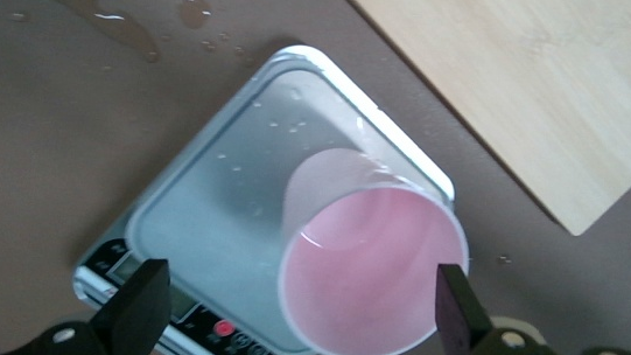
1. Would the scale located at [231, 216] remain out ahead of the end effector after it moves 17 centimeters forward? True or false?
false
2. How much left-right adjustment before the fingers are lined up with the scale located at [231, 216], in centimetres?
left 4.6 centimeters
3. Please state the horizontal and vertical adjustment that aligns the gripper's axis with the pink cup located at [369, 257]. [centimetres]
right 3.0 centimeters; down 2.1 centimeters
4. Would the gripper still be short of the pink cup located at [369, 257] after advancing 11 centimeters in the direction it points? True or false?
false
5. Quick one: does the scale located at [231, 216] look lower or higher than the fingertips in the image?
higher
